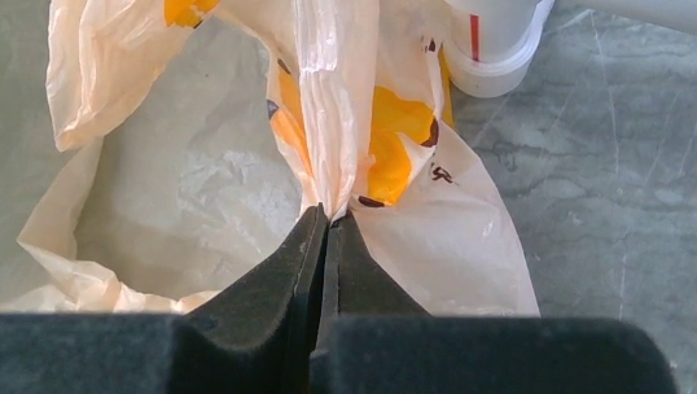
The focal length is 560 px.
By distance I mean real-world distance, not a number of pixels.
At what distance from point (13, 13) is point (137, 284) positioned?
0.149 m

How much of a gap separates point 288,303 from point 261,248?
162mm

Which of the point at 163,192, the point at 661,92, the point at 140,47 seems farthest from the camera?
the point at 163,192

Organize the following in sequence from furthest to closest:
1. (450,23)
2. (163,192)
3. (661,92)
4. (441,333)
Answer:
(163,192), (661,92), (450,23), (441,333)

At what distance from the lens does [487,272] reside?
0.177m

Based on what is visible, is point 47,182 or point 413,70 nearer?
point 413,70

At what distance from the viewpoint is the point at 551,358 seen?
0.032m

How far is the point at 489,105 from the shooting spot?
0.234 meters

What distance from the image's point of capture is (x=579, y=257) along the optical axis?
22.5 cm

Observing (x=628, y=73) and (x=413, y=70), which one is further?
(x=628, y=73)

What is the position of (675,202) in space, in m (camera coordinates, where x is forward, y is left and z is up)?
(0.219, -0.128, -0.002)

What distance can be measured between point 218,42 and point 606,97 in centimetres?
17.1

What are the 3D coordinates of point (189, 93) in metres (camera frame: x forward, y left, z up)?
(0.256, 0.073, 0.048)

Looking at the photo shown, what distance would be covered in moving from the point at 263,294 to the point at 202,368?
4.9cm

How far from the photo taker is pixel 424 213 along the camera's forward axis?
0.169 m

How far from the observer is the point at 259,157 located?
0.247 m

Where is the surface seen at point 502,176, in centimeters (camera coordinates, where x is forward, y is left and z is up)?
(23.2, -6.4, 0.9)

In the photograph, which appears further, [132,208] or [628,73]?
[132,208]

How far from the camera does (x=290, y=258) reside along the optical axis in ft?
0.347

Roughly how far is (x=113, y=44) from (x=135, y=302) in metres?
0.112

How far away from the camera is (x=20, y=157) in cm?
27.2

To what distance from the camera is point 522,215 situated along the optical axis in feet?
0.755
